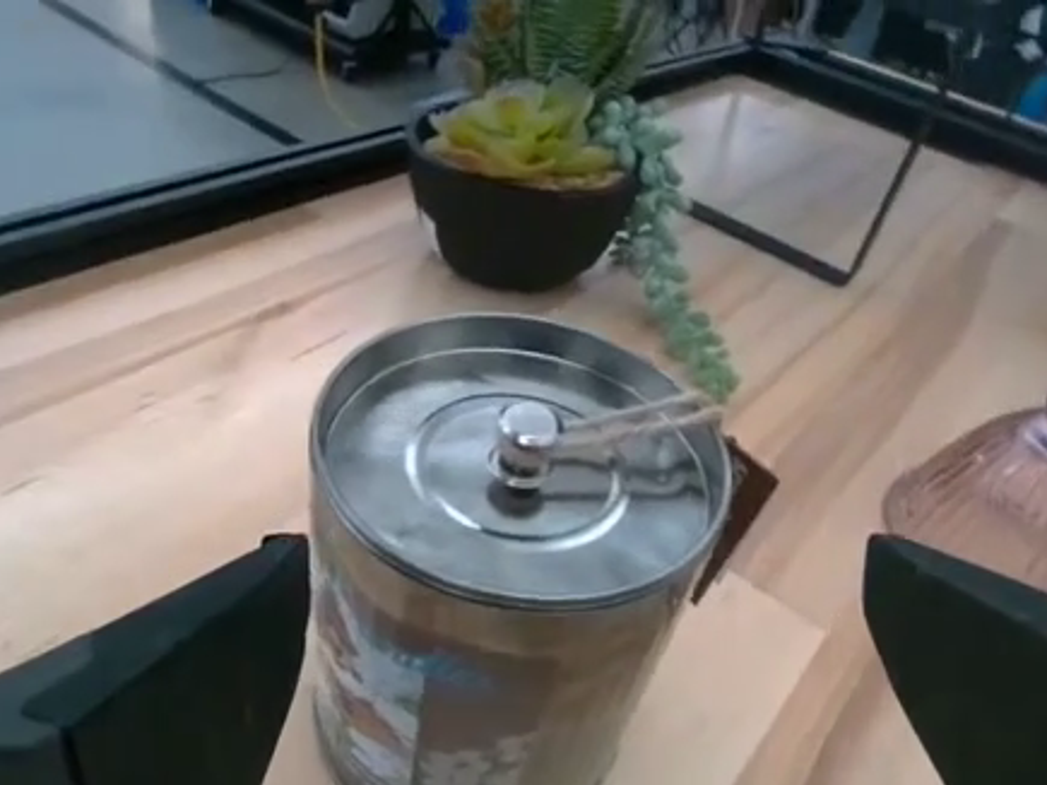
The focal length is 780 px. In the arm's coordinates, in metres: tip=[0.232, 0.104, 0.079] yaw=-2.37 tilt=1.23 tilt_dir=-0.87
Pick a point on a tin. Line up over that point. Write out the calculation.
Tin: pixel (518, 579)
Spot straight below the gripper: (532, 761)
Error right in the picture ≈ -0.009 m
Error up in the picture ≈ 0.010 m
Picture right, in the arm's axes = (cos(yaw), sin(yaw)) = (cos(-2.37), sin(-2.37)) = (-0.717, -0.697)
Picture up, in the arm's axes = (-sin(yaw), cos(yaw)) = (0.697, -0.717)
Move = error right × picture right + error up × picture up = -0.009 × (-0.717, -0.697) + 0.010 × (0.697, -0.717) = (0.013, -0.001) m
Goal = tip + move = (0.232, 0.104) + (0.013, -0.001) = (0.245, 0.103) m
Distance to move = √(0.013² + (-0.001)²) = 0.013 m
Lined up before the move (within 0.02 m)? 0.013 < 0.02, so yes
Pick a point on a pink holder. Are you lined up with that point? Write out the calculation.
Pink holder: pixel (1014, 458)
Spot straight below the gripper: (532, 761)
Error right in the picture ≈ 0.155 m
Error up in the picture ≈ 0.112 m
Picture right, in the arm's axes = (cos(yaw), sin(yaw)) = (cos(-2.37), sin(-2.37)) = (-0.717, -0.697)
Picture up, in the arm's axes = (-sin(yaw), cos(yaw)) = (0.697, -0.717)
Move = error right × picture right + error up × picture up = 0.155 × (-0.717, -0.697) + 0.112 × (0.697, -0.717) = (-0.033, -0.188) m
Goal = tip + move = (0.232, 0.104) + (-0.033, -0.188) = (0.199, -0.084) m
Distance to move = √((-0.033)² + (-0.188)²) = 0.191 m
Lined up (within 0.02 m)? 0.191 ≥ 0.02, so no
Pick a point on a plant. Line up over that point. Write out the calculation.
Plant: pixel (533, 145)
Spot straight below the gripper: (532, 761)
Error right in the picture ≈ -0.004 m
Error up in the picture ≈ 0.226 m
Picture right, in the arm's axes = (cos(yaw), sin(yaw)) = (cos(-2.37), sin(-2.37)) = (-0.717, -0.697)
Picture up, in the arm's axes = (-sin(yaw), cos(yaw)) = (0.697, -0.717)
Move = error right × picture right + error up × picture up = -0.004 × (-0.717, -0.697) + 0.226 × (0.697, -0.717) = (0.160, -0.159) m
Goal = tip + move = (0.232, 0.104) + (0.160, -0.159) = (0.392, -0.055) m
Distance to move = √(0.160² + (-0.159)²) = 0.226 m
Lined up before the move (within 0.02 m)? 0.226 ≥ 0.02, so no
